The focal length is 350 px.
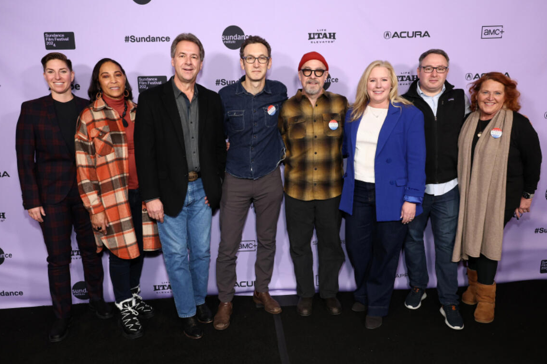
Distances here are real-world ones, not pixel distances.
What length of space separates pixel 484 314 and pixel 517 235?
1023mm

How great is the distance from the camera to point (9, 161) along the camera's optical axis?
287cm

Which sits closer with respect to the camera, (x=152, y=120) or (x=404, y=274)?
(x=152, y=120)

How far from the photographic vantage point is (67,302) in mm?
2604

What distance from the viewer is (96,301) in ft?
9.05

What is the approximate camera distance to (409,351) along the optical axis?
7.58 feet

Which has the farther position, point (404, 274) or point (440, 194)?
point (404, 274)

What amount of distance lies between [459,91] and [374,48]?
2.58 ft

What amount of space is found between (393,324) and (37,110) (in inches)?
116

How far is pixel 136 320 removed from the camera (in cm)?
256

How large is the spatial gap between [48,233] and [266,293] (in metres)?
1.66

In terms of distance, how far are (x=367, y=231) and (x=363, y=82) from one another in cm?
106

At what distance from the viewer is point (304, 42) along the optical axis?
286 centimetres

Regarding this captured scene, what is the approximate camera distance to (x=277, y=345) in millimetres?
2404

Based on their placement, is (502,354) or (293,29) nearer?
(502,354)

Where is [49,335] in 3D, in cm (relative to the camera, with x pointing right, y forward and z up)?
(-164, 257, -112)

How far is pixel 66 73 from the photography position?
2417 millimetres

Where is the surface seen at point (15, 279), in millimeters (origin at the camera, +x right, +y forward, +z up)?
(-2221, 3034, -838)

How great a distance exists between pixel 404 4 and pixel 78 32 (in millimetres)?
2608

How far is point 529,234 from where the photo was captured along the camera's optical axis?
10.6 feet

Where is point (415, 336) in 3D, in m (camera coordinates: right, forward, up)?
(1.00, 2.46, -1.09)
